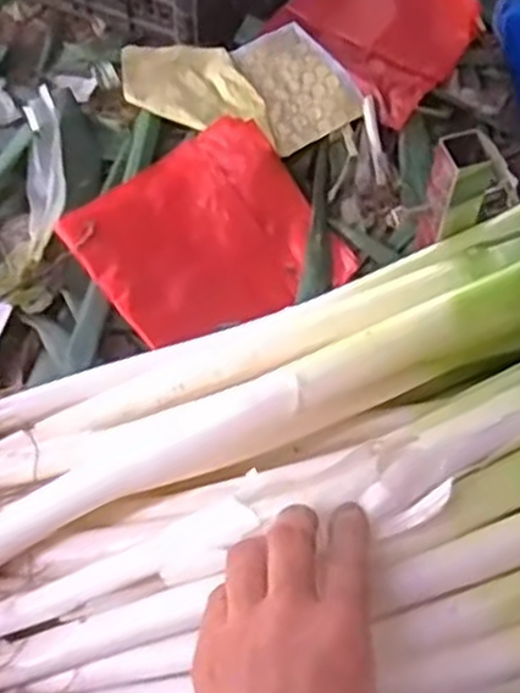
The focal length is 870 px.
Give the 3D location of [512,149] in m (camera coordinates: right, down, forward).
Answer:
(0.305, -0.239, 1.022)

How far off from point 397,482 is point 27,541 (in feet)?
0.657

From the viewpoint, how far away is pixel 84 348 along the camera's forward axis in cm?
86.4

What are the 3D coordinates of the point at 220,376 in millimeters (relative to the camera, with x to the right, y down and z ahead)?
(-23, 17, 509)

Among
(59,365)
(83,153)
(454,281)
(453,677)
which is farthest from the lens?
(83,153)

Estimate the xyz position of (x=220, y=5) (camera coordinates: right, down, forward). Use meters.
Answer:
(-0.048, -0.416, 1.034)

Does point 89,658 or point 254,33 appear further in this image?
point 254,33

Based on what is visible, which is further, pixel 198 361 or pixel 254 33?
pixel 254 33

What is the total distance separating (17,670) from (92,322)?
1.516 feet

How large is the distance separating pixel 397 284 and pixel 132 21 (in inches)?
27.65

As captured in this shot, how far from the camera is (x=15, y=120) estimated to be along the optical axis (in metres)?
1.039

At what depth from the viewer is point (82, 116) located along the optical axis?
1000mm

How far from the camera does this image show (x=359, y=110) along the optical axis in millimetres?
983

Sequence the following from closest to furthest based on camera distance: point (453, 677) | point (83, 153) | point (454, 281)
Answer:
point (453, 677) → point (454, 281) → point (83, 153)

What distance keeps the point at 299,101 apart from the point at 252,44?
0.098 m

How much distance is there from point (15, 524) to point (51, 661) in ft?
0.239

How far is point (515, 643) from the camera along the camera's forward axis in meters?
0.430

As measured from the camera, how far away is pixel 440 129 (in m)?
0.987

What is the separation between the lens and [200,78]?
3.253ft

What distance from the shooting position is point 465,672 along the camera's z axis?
430mm

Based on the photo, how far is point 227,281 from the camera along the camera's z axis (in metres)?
0.921

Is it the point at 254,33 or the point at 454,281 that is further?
the point at 254,33

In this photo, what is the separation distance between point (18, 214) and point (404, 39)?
50.6 cm
